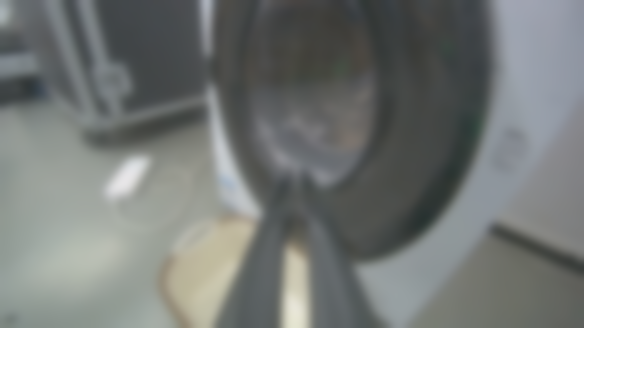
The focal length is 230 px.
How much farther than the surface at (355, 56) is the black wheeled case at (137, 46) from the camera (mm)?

553 mm

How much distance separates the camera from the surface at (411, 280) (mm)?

397 mm

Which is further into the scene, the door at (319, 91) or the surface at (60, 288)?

the surface at (60, 288)

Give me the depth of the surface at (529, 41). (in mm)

201 mm

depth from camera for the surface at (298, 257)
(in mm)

489 mm

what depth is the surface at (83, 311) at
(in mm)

477 mm

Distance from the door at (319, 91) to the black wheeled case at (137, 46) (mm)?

898 mm

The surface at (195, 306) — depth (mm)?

505 mm

